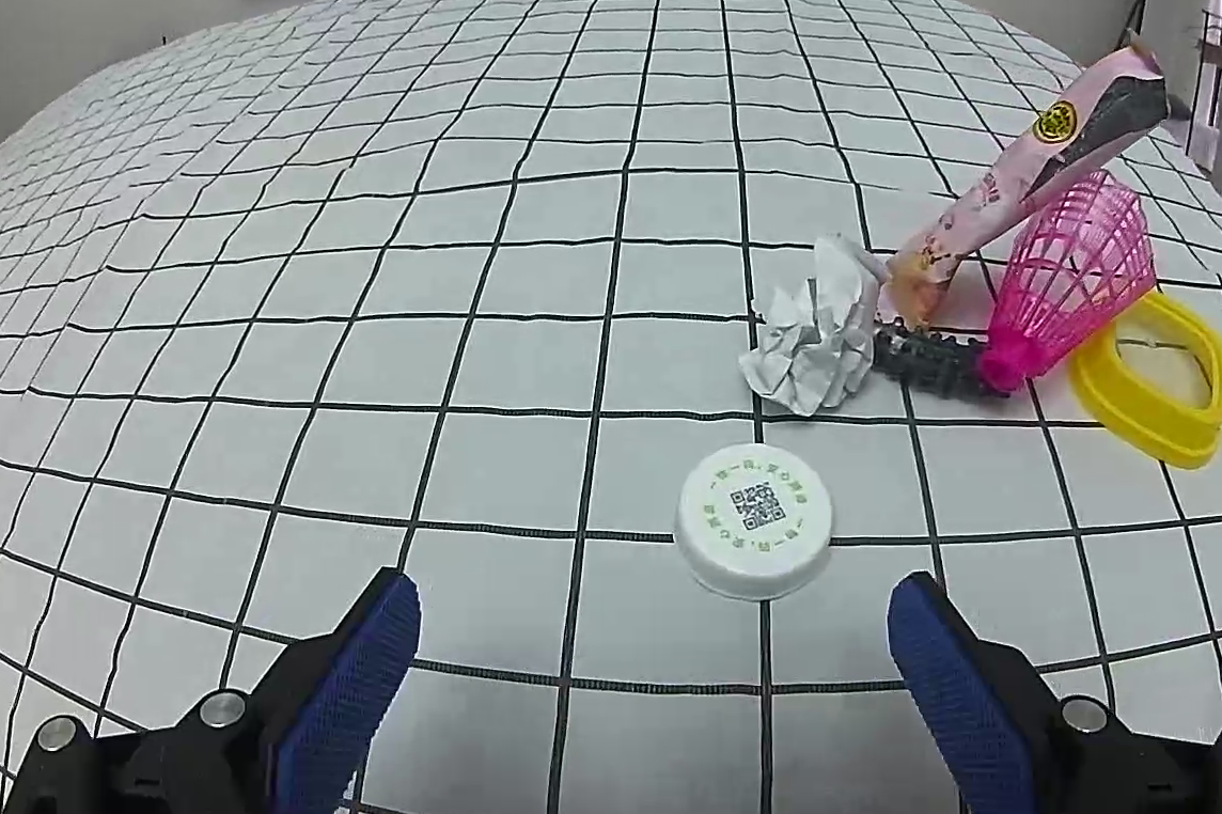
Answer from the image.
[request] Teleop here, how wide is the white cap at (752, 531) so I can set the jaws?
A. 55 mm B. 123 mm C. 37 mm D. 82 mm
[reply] C
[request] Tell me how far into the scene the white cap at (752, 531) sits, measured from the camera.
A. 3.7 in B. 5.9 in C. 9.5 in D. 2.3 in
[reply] B
